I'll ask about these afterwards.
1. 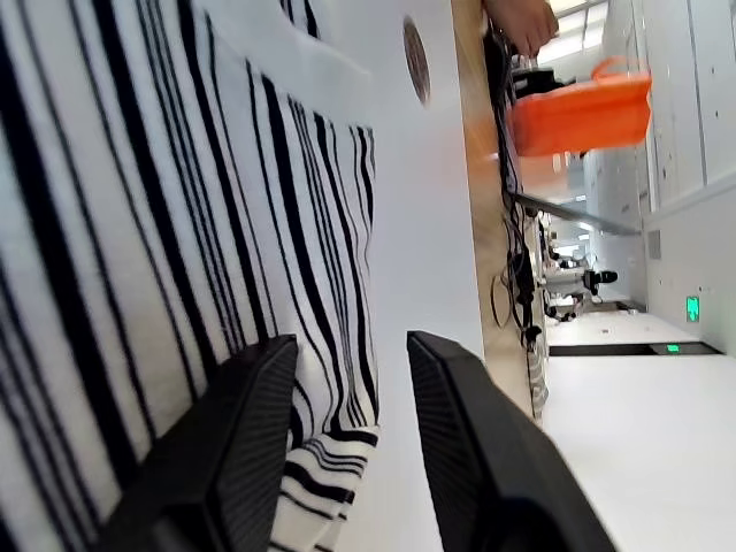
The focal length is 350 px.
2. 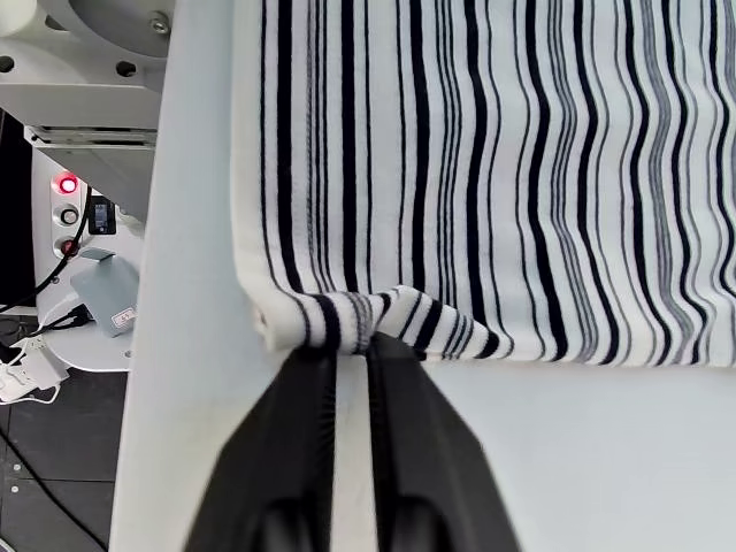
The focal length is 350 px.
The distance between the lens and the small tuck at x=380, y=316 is 100 millimetres.
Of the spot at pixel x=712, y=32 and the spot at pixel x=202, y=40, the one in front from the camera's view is the spot at pixel x=202, y=40.
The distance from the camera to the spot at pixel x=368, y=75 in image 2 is 128 millimetres.
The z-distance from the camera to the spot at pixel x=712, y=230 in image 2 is 139 millimetres.
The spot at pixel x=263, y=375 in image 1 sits 76 millimetres from the camera.
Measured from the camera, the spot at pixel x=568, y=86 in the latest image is 139 millimetres away.
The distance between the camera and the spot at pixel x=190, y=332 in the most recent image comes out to 117 millimetres.
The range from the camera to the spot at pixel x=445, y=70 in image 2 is 132 millimetres.
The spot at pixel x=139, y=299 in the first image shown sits 73 millimetres from the camera.
